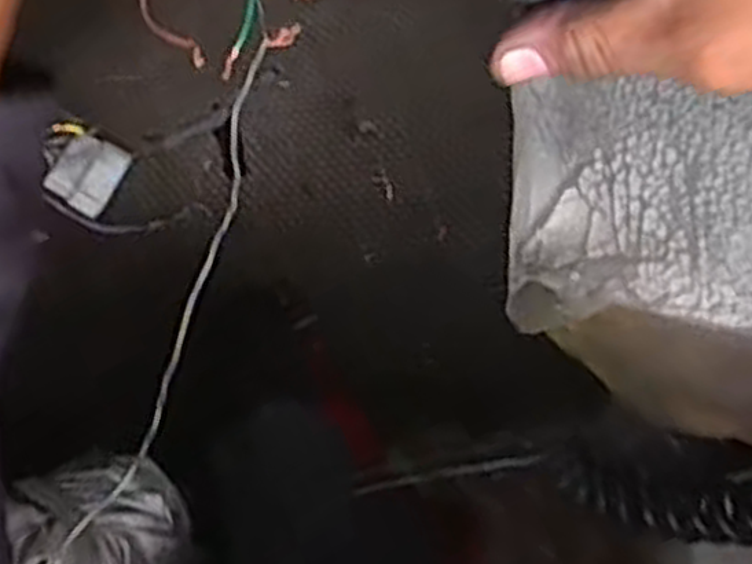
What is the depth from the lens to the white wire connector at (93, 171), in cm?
48.3
